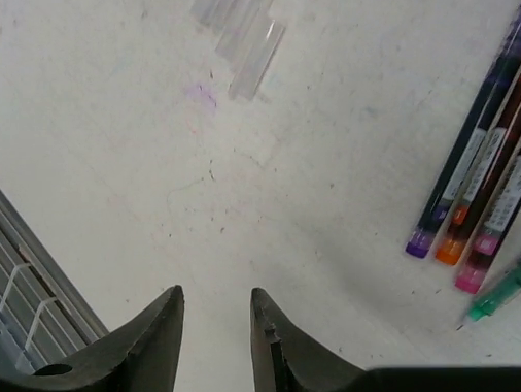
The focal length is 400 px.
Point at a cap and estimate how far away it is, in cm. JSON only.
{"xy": [470, 282], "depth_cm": 17.2}
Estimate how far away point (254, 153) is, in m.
0.23
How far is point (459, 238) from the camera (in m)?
0.17
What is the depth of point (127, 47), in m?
0.26
